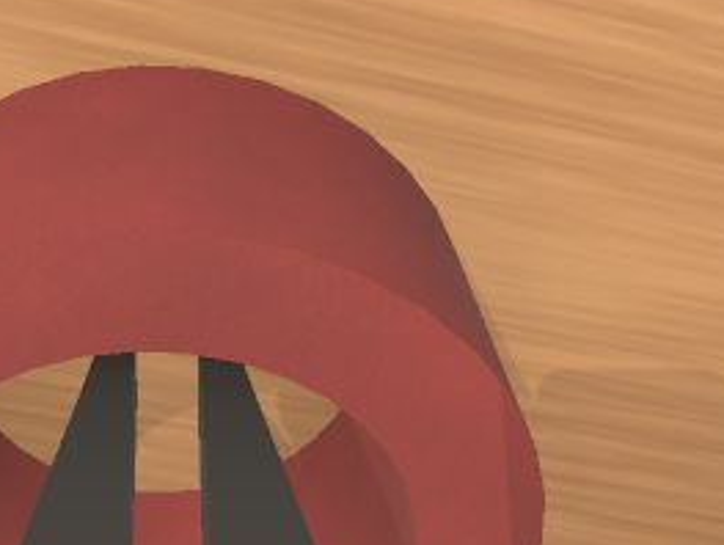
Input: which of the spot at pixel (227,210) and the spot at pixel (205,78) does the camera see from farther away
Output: spot at pixel (205,78)
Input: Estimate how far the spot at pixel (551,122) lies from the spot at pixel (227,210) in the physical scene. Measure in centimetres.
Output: 6.9
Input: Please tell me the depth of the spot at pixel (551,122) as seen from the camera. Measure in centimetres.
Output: 16.9
